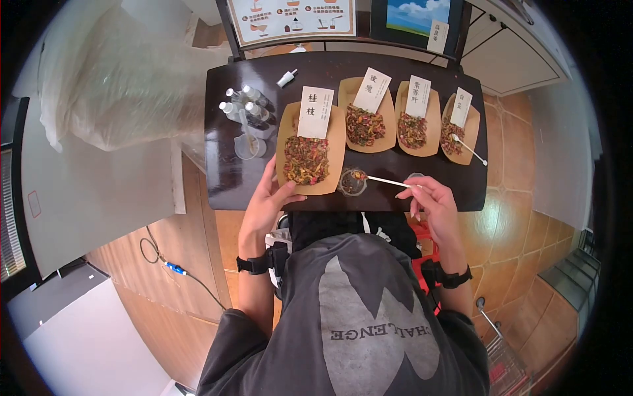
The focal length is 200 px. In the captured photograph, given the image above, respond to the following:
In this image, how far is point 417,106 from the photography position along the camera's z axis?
367mm

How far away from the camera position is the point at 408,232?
19.43 inches

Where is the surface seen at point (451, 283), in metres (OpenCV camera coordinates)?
(0.273, 0.141, 0.269)

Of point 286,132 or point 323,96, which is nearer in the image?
point 323,96

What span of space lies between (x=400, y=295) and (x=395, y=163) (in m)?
0.358

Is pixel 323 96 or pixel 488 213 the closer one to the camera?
pixel 323 96

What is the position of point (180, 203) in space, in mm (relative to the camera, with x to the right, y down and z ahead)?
(-783, -15, 1165)

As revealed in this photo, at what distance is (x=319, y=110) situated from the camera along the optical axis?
33.2cm

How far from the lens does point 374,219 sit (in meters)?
0.479

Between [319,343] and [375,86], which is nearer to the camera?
[319,343]

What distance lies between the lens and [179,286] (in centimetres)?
135.2

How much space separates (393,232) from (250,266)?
0.348 m

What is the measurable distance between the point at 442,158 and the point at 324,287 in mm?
397

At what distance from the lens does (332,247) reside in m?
0.389

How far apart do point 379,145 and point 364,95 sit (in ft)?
0.381

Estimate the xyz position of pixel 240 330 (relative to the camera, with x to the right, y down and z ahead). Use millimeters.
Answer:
(-102, 213, 287)

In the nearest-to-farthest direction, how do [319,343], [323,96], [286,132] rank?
[319,343], [323,96], [286,132]

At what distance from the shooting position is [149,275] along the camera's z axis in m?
1.395

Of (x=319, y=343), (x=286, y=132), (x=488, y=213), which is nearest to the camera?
(x=319, y=343)

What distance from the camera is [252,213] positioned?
1.100ft

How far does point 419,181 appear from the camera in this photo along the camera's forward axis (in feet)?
0.959

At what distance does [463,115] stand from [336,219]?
0.433 m

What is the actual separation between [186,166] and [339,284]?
45.79 inches
